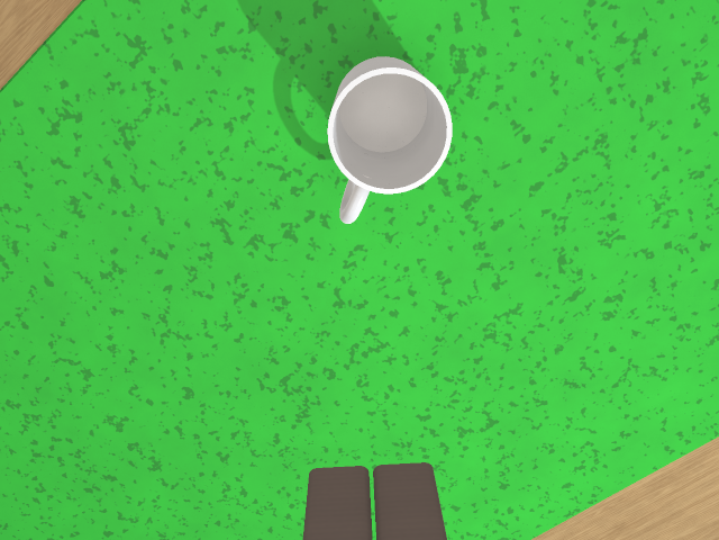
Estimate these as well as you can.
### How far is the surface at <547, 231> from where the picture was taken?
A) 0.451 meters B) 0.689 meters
A)

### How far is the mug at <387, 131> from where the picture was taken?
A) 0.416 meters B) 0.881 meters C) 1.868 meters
A)

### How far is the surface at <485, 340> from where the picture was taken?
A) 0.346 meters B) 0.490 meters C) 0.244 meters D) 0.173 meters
B)

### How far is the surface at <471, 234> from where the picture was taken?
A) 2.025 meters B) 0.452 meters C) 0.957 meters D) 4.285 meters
B)

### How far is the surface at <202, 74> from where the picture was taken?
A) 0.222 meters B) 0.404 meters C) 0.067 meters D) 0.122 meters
B)

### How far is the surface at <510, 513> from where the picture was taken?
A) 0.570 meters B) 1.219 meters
A)

